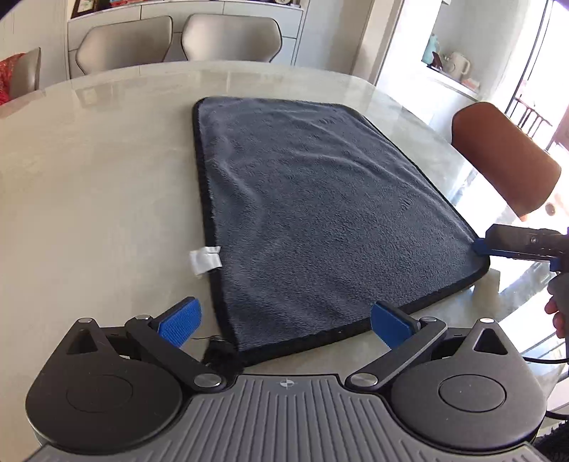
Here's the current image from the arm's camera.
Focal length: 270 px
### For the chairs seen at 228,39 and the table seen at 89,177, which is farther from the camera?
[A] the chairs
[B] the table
A

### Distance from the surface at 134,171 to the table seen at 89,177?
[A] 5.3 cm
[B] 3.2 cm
A

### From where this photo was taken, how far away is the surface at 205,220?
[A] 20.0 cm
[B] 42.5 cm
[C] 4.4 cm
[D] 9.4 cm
A

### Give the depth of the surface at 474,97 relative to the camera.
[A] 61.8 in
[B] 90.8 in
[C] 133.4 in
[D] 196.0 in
A

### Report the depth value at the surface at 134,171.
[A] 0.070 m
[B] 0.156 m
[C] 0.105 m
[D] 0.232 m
D

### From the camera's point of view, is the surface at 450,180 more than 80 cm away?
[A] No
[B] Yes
A

